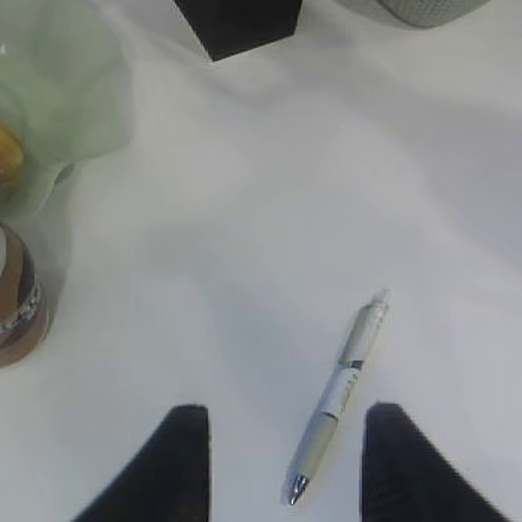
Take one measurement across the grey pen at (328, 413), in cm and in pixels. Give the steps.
True size ≈ 14.9 cm
Edge pixels: (289, 502), (383, 290)
Size in pixels = √((383 − 289)² + (502 − 290)²) = 232 px
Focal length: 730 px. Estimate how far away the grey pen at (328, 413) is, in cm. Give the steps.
Distance from the camera = focal length × true size ÷ size in pixels = 730 × 14.9 ÷ 232 = 46.9 cm
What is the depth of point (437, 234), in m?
0.511
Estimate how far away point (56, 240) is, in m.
0.464
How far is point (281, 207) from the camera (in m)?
0.500
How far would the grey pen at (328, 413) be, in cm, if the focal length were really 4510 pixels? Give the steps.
Distance from the camera = focal length × true size ÷ size in pixels = 4510 × 14.9 ÷ 232 = 289.7 cm
